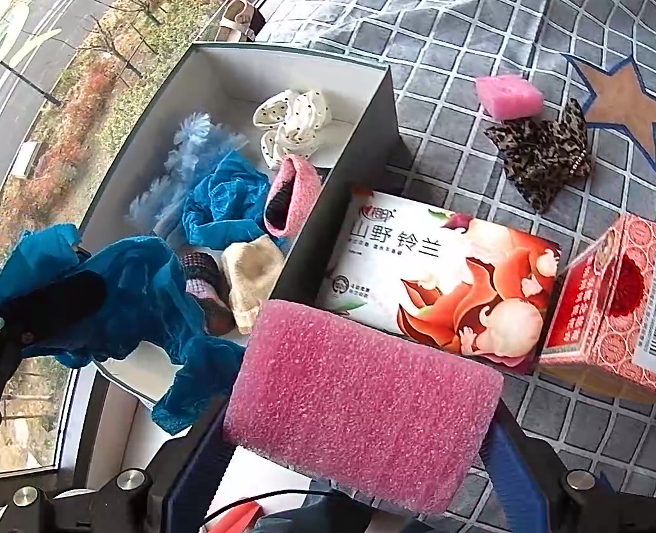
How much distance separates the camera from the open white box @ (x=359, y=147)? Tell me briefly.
Around 26.9 cm.
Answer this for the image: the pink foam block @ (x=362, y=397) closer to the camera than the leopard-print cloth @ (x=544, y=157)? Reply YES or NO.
YES
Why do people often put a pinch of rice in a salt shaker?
The rice absorbs moisture, which helps keep the salt from clumping.
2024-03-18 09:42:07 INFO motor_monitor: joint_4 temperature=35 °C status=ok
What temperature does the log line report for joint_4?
35 °C
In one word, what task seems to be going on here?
Tidying
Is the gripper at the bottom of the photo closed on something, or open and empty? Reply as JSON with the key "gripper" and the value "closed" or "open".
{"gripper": "closed"}
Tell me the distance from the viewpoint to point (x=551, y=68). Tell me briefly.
The camera is 32.4 cm from point (x=551, y=68).
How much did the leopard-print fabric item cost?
The photo can't tell me what the leopard-print item cost.
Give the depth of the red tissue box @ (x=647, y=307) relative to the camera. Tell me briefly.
About 13.3 cm.
